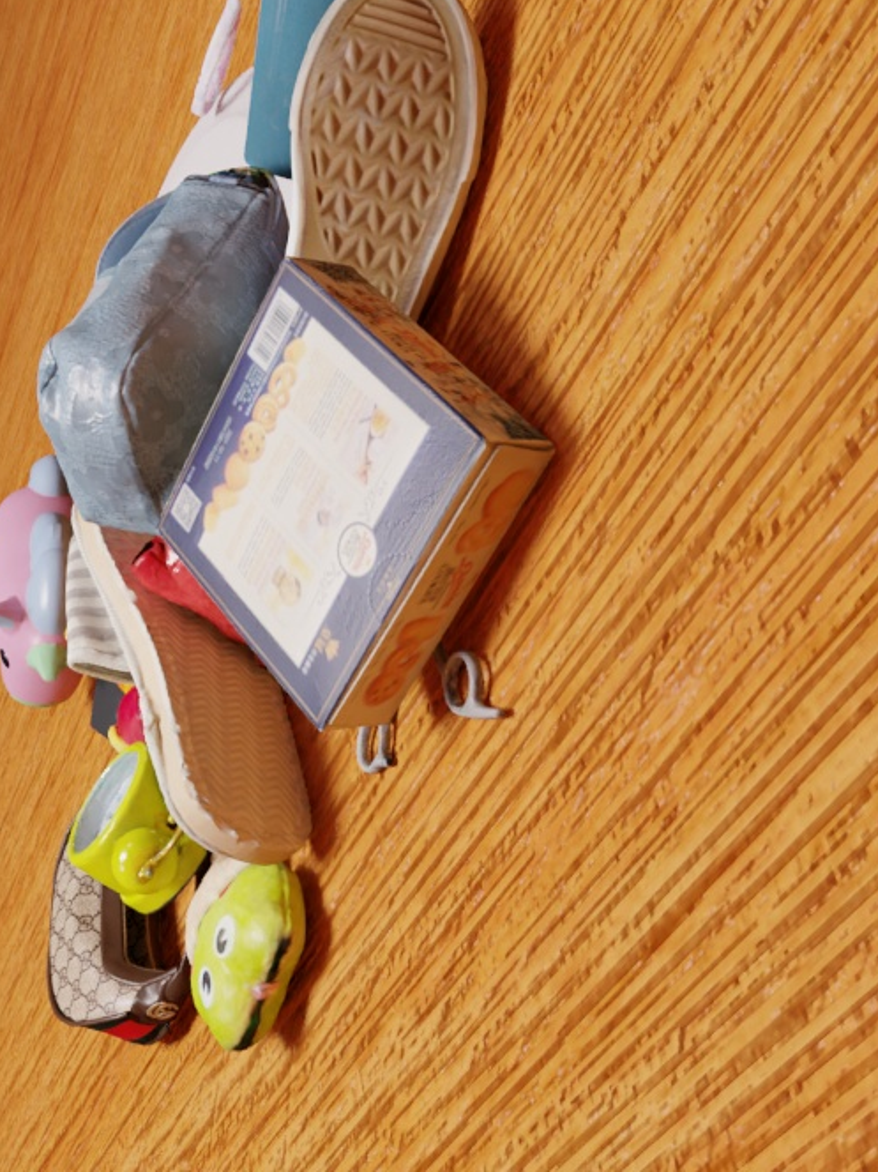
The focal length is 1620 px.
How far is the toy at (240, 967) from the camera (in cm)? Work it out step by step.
Edge pixels: (249, 864), (236, 1051)
Real size parallel to the image plane ≈ 9.2 cm
Size in the image = √((249 − 236)² + (1051 − 864)²) = 187 px
Depth = focal length × real size ÷ size in the image = 1620 × 9.2 ÷ 187 = 79.7 cm
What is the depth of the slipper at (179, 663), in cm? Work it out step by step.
Edge pixels: (147, 535), (258, 863)
Real size parallel to the image plane ≈ 18.0 cm
Size in the image = √((258 − 147)² + (863 − 535)²) = 346 px
Depth = focal length × real size ÷ size in the image = 1620 × 18.0 ÷ 346 = 84.3 cm
